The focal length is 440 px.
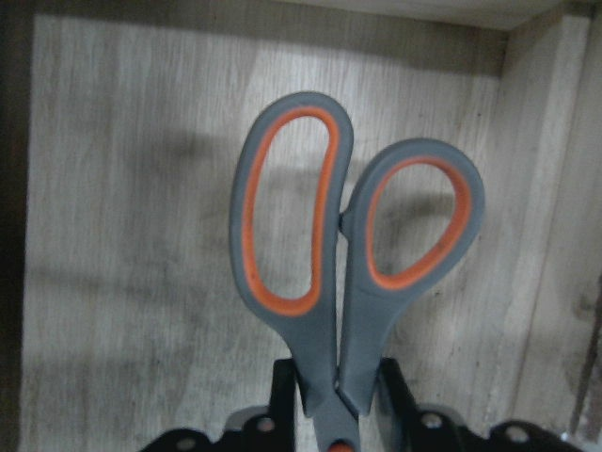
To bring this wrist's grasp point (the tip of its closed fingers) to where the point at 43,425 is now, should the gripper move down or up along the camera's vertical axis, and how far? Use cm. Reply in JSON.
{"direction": "down", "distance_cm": 2.9}

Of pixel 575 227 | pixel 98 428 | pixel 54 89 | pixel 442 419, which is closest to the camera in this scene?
pixel 442 419

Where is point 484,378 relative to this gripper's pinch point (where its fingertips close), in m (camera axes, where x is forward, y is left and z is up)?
(0.013, -0.061, -0.002)

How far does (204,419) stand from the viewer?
194 millimetres

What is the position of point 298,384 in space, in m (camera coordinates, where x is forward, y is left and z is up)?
(0.144, 0.001, -0.052)

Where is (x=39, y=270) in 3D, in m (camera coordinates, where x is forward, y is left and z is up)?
(0.180, 0.108, -0.018)

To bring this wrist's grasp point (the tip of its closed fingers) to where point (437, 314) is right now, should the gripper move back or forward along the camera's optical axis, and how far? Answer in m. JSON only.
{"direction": "forward", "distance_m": 0.031}

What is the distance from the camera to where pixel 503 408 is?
16.2 centimetres

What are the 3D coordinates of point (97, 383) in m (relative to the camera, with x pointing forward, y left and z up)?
(0.189, 0.089, -0.068)

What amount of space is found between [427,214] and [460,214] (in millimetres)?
49

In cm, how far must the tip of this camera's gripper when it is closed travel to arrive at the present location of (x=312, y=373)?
2.6

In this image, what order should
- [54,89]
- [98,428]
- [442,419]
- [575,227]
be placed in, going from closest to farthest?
[442,419]
[575,227]
[54,89]
[98,428]

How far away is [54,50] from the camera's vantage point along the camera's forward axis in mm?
166

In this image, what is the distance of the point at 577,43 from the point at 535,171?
0.041 m

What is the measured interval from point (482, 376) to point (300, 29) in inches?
6.08

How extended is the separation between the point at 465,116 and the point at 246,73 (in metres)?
0.089

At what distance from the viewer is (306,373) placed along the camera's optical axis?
0.139 meters

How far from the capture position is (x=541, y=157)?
0.149 m

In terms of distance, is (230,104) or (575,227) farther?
(230,104)

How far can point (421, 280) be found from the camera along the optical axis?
13.3 centimetres

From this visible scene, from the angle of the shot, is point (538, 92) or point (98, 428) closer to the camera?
point (538, 92)

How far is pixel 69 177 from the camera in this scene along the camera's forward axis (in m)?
0.174

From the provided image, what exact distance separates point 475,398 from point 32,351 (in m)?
0.186

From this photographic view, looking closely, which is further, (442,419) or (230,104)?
(230,104)

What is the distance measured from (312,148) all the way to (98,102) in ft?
0.281

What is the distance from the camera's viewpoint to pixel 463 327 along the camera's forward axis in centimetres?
19.0

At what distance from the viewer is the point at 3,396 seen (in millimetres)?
188
